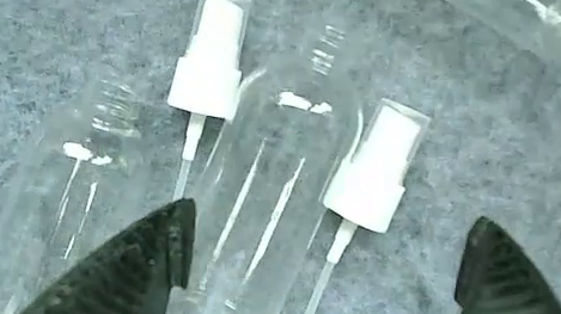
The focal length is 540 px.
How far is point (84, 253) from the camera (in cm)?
20.0
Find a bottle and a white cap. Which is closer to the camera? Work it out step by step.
Bottle: pixel (262, 184), depth ≈ 19.2 cm
White cap: pixel (365, 190), depth ≈ 17.2 cm
Compare the depths: 17.2 < 19.2
Closer to the camera: white cap
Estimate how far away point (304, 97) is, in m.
0.19
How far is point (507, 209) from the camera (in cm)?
18.4
